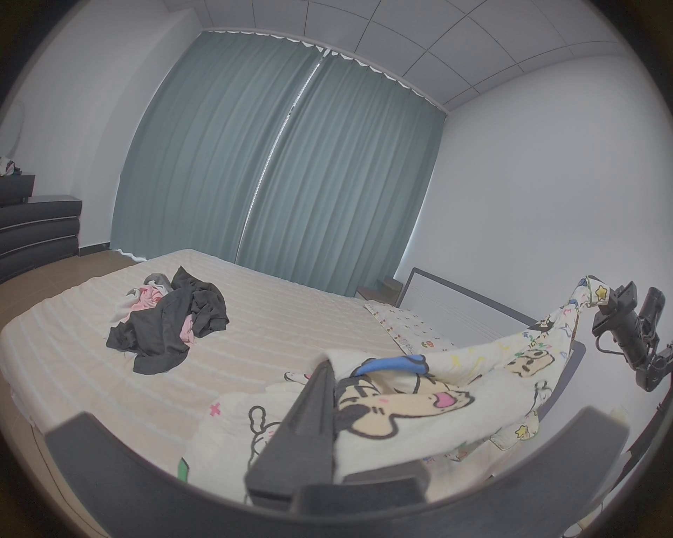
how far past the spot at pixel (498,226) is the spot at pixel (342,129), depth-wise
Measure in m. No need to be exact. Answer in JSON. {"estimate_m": 0.6}
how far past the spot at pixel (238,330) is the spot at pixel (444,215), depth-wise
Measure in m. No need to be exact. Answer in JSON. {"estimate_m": 0.8}
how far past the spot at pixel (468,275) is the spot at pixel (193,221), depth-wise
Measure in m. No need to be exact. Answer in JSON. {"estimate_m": 0.4}
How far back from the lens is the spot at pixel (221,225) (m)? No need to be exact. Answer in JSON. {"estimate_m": 1.5}
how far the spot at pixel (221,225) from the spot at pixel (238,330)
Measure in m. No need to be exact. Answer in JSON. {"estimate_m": 1.3}
